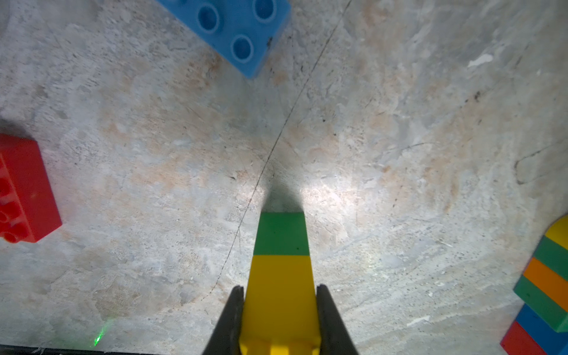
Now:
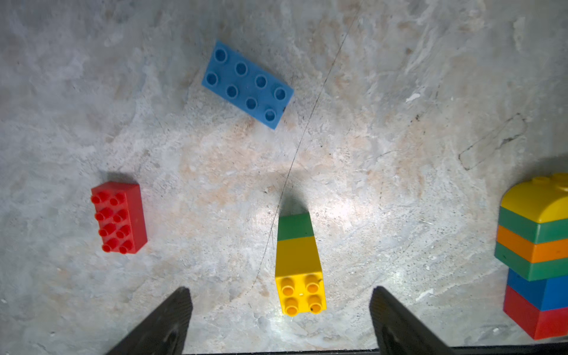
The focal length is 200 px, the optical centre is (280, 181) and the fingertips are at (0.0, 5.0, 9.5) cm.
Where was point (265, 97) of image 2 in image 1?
[236, 11]
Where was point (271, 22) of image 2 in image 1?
out of view
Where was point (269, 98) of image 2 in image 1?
[244, 13]
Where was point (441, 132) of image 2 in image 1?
[504, 124]
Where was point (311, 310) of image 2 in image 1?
out of view
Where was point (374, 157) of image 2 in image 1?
[398, 148]
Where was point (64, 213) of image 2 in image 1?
out of view
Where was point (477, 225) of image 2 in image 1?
[505, 254]
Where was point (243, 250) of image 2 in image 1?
[200, 249]
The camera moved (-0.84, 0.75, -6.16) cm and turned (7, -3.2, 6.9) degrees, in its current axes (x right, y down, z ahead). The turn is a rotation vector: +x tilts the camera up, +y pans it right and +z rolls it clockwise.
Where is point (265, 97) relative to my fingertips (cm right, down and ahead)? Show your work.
Match in image 1: (236, 11)
Lens distortion: small
Without the rotation = (236, 11) rotated by (-7, 3.2, -6.9) degrees = (234, 56)
Parallax in y = 56 - 97 = -41 px
Pixels from centre = 56 - 181 = -125 px
Depth = (focal length * move down - pixels from centre * move ahead) / parallax = (200 * 0.75 - (-125) * (-6.16)) / (-41) = (150 - 770) / (-41) = -620 / (-41) = 15.1 cm
Right of the camera ~ -1.1 cm
Down from the camera ~ -5.9 cm
Offset = (right, down, depth) - fingertips = (-1.1, -5.9, 15.1) - (0.0, 5.0, 9.5) = (-1.1, -10.9, 5.6) cm
Is that point where the fingertips would close? no
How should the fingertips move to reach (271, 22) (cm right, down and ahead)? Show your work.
Match in image 1: out of view, so can't triangulate
Depth ~ 15.3 cm
Right of the camera ~ -0.7 cm
Down from the camera ~ -11.4 cm
Offset = (right, down, depth) - fingertips = (-0.7, -11.4, 15.3) - (0.0, 5.0, 9.5) = (-0.7, -16.4, 5.8) cm
Is that point where the fingertips would close? no
